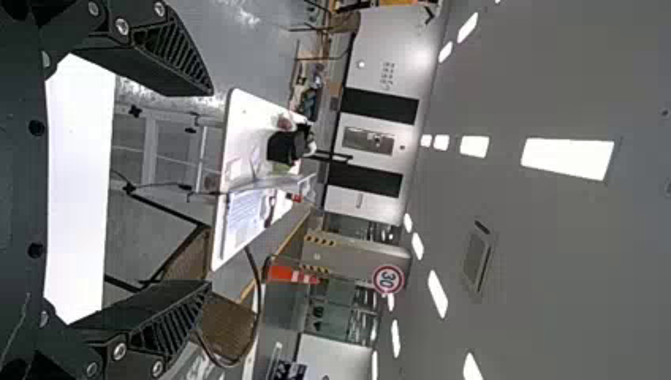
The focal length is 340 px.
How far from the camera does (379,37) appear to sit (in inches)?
345.13

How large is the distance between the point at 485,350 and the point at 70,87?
4.07m

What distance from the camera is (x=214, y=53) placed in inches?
96.42

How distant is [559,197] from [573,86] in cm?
95.6

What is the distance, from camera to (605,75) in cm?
249.3

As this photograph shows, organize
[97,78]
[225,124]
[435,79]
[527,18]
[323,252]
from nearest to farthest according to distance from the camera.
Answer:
[97,78] < [225,124] < [527,18] < [323,252] < [435,79]

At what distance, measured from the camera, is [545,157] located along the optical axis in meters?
3.07

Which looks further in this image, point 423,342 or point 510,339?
point 423,342

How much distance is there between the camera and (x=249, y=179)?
4.309 ft

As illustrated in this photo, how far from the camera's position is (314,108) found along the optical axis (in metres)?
5.51

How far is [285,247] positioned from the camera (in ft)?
22.73

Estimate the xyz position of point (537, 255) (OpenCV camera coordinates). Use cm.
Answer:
(173.3, 58.2, 293.5)

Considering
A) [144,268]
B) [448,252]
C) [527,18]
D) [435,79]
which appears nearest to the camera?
[144,268]

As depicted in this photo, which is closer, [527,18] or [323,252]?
[527,18]

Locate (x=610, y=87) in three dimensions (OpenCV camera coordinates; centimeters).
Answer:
(195.2, -71.8, 242.0)

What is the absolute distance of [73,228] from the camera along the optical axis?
1.505 feet

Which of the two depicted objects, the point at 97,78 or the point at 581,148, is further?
the point at 581,148

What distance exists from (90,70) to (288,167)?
1.21 meters

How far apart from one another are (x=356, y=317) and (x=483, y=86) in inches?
276.95

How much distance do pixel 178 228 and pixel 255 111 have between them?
1.40 meters

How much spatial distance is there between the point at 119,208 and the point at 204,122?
902 mm

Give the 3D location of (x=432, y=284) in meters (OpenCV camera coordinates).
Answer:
(1.626, 1.618, 5.762)

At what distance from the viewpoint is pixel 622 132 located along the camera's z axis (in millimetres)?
2231
